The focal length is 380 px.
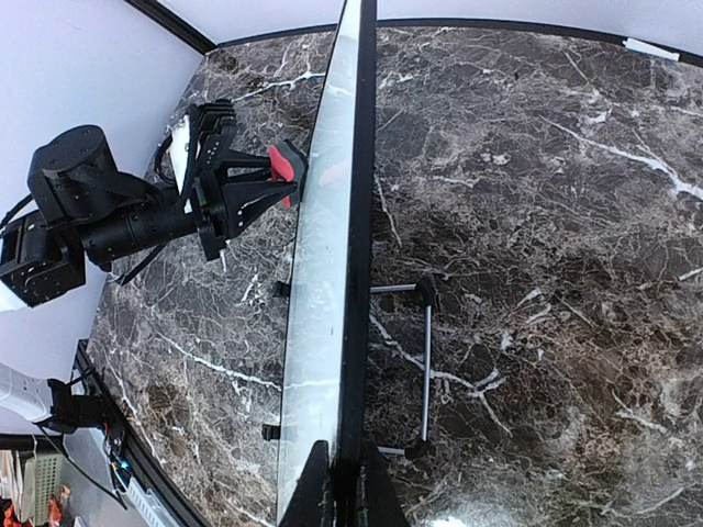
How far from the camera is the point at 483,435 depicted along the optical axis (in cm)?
27.2

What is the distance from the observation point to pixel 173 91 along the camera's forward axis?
0.72 meters

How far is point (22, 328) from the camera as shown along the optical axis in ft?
1.92

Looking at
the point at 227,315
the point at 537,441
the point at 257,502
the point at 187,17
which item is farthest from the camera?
the point at 187,17

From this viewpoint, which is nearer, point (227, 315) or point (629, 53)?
point (629, 53)

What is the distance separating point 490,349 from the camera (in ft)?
0.94

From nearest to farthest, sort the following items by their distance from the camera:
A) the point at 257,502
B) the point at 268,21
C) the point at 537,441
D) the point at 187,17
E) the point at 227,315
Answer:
the point at 537,441, the point at 257,502, the point at 227,315, the point at 268,21, the point at 187,17

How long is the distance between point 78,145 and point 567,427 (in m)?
0.44

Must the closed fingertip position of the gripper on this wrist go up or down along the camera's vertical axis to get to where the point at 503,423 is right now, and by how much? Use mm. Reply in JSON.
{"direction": "down", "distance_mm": 76}

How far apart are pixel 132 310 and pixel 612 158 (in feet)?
2.32

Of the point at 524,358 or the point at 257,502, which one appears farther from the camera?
the point at 257,502

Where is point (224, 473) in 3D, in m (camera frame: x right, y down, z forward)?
(-0.145, 0.259, 0.401)

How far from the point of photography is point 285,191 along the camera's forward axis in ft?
1.16

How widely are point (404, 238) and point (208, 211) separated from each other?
7.10 inches

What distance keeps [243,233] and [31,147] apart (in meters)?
0.49

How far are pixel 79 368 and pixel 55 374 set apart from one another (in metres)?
0.08

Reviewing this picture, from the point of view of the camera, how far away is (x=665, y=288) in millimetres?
220

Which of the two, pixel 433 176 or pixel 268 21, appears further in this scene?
pixel 268 21

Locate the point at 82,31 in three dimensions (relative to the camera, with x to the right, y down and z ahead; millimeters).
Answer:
(-499, -450, 509)

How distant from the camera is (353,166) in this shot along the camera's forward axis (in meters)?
0.10

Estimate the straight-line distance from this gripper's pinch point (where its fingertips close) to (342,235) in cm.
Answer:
6.0

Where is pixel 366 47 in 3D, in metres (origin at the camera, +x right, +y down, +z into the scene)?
(0.008, -0.070, 0.108)

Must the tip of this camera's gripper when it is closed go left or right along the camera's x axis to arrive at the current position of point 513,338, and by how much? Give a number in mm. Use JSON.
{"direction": "right", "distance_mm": 139}

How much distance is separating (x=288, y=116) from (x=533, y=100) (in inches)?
12.34

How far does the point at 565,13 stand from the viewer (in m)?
0.30

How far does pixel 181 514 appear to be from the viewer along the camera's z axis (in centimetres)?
42.6

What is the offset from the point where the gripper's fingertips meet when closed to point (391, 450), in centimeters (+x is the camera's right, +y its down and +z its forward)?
(4.4, 11.5, 21.3)
